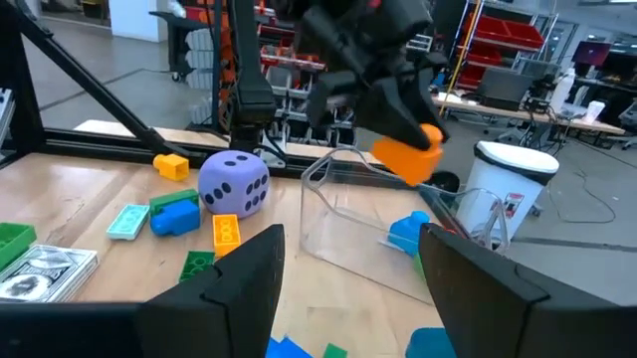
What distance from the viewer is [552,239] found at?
2313mm

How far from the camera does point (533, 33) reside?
4.469 meters

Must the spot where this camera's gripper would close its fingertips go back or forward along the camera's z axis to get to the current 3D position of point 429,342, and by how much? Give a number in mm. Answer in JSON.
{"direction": "forward", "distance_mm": 160}

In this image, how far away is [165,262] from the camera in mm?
384

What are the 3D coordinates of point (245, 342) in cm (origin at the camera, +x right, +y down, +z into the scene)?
(-1.6, 3.5, 6.8)

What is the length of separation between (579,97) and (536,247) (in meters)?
3.659

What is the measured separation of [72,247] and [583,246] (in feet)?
9.719

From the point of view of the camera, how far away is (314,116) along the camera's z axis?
30.0 centimetres

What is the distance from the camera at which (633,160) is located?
4563 millimetres

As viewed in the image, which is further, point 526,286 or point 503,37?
point 503,37

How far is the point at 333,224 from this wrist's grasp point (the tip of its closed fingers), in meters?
0.294

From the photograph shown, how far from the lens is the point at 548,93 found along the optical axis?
254.2 cm

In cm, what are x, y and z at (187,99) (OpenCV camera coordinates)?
(-140.2, -85.2, 337.0)

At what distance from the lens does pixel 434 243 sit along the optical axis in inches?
3.62

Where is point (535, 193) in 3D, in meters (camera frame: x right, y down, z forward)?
(1.290, 0.078, 1.898)

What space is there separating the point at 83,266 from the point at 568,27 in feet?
20.535

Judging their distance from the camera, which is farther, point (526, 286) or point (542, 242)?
point (542, 242)

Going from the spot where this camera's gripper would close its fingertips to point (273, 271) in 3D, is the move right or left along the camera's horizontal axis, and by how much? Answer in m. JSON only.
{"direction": "left", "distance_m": 0.023}

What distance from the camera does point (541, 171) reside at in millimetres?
1770

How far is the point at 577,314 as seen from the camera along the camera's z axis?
0.156 feet

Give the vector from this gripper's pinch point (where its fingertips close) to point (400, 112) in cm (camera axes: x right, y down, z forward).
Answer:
(6.3, -8.0, 18.3)

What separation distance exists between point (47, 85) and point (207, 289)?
413.7 cm

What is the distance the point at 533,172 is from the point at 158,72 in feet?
14.016

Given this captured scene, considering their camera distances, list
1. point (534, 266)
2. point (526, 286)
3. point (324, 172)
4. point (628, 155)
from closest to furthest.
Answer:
point (526, 286)
point (324, 172)
point (534, 266)
point (628, 155)

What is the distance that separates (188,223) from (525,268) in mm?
429

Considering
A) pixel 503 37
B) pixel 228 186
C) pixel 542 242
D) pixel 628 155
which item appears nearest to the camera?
pixel 228 186
